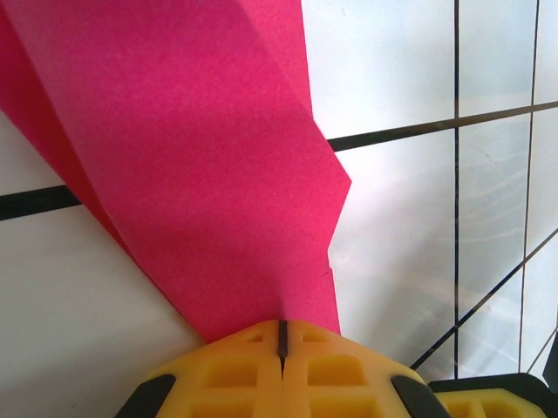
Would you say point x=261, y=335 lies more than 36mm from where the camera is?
Yes
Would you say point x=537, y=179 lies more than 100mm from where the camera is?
Yes
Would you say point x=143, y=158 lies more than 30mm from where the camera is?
Yes
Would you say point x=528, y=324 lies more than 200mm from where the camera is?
Yes
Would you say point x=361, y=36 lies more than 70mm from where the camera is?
Yes
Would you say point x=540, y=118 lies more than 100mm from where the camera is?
Yes
